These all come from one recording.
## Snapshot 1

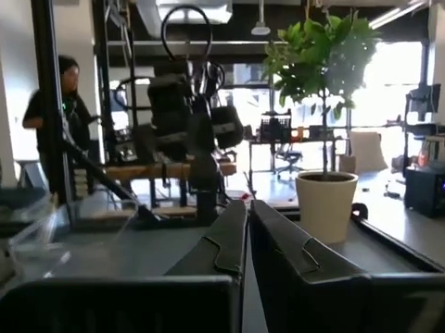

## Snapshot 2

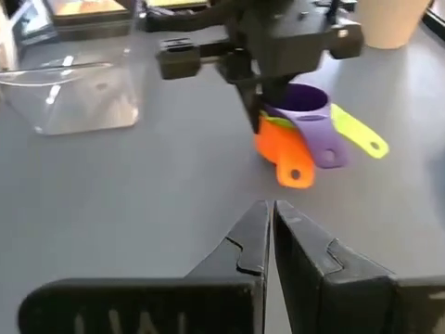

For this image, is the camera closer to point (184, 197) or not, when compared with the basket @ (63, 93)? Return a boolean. True
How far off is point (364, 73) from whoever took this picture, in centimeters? 44 centimeters
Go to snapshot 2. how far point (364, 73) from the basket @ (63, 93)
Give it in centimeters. 42 centimeters
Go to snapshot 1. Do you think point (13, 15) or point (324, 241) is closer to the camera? Point (324, 241)
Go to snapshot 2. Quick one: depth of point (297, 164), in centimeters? 28 centimeters
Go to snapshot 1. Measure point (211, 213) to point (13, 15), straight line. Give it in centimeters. 354 centimeters
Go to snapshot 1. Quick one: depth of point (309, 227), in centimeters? 66 centimeters
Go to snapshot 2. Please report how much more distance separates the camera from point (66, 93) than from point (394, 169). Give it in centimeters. 7 centimeters
